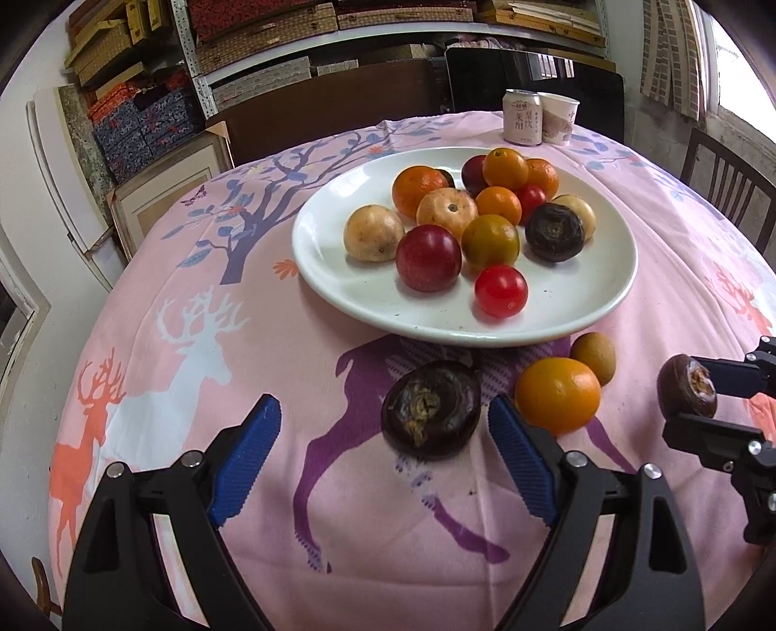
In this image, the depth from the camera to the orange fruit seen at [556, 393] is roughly 4.1 inches.
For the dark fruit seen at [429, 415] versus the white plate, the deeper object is the white plate.
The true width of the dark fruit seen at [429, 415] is 1.7 inches.
